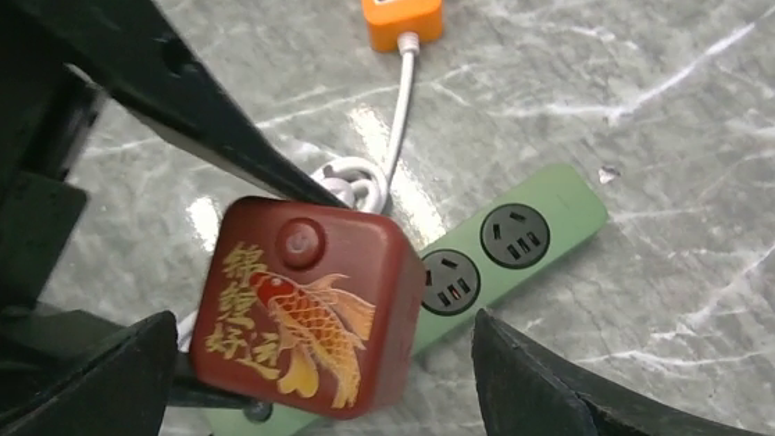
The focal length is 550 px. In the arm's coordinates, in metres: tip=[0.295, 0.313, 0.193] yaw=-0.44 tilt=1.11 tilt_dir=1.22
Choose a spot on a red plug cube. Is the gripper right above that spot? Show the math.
Red plug cube: at (310, 310)
Where the gripper would land: (321, 325)
Error right in the image ≈ -0.002 m
Error up in the image ≈ 0.004 m
Image right, in the arm's axes = (cos(yaw), sin(yaw)) = (cos(-0.44), sin(-0.44)) = (0.905, -0.426)
Image up, in the arm's axes = (-sin(yaw), cos(yaw)) = (0.426, 0.905)
Move = error right × image right + error up × image up = -0.002 × (0.905, -0.426) + 0.004 × (0.426, 0.905) = (0.000, 0.004) m
New position = tip + move = (0.295, 0.313) + (0.000, 0.004) = (0.295, 0.317) m
Distance to move = √(0.000² + 0.004²) = 0.004 m
Lined up (within 0.02 m)? 0.004 < 0.02, so yes
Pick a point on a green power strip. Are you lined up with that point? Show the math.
Green power strip: at (554, 192)
Where the gripper would land: (321, 325)
Error right in the image ≈ 0.093 m
Error up in the image ≈ 0.087 m
Image right, in the arm's axes = (cos(yaw), sin(yaw)) = (cos(-0.44), sin(-0.44)) = (0.905, -0.426)
Image up, in the arm's axes = (-sin(yaw), cos(yaw)) = (0.426, 0.905)
Move = error right × image right + error up × image up = 0.093 × (0.905, -0.426) + 0.087 × (0.426, 0.905) = (0.121, 0.039) m
New position = tip + move = (0.295, 0.313) + (0.121, 0.039) = (0.416, 0.352) m
Distance to move = √(0.121² + 0.039²) = 0.127 m
Lined up (within 0.02 m)? 0.127 ≥ 0.02, so no
